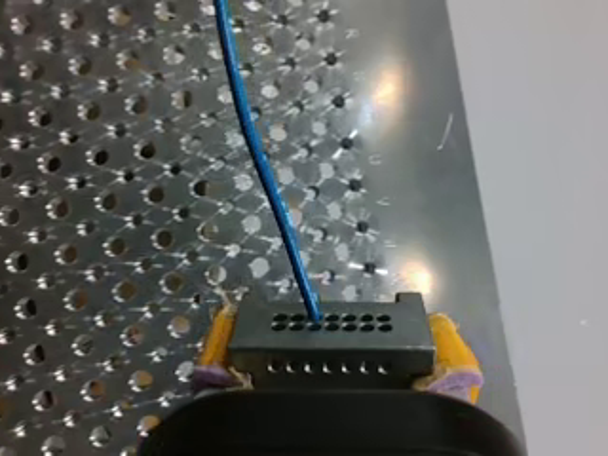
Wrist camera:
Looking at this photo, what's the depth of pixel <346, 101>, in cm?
27.1 cm, roughly.
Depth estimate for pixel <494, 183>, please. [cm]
It's 28.1 cm away.
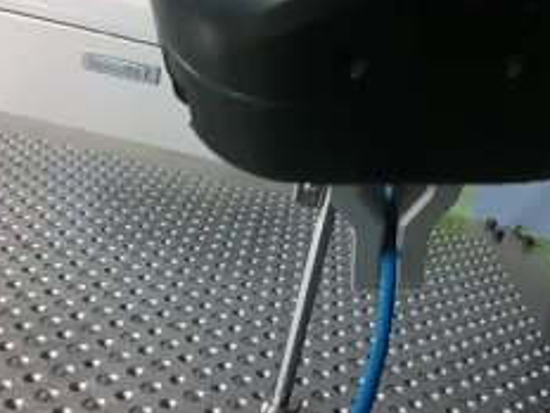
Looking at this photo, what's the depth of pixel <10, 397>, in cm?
30.8 cm, roughly.
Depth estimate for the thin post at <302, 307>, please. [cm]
It's 31.2 cm away.
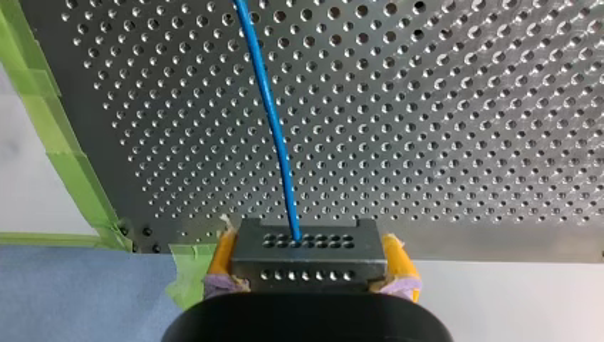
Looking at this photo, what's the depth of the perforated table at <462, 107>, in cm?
35.2 cm, roughly.
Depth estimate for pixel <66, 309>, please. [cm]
It's 67.4 cm away.
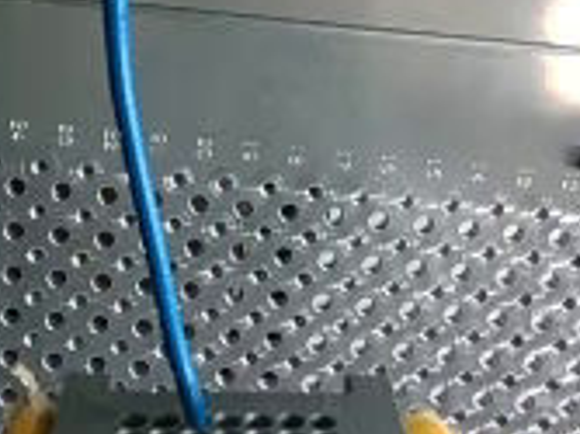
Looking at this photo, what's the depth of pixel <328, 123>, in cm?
45.1 cm, roughly.
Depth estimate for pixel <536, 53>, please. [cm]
It's 45.1 cm away.
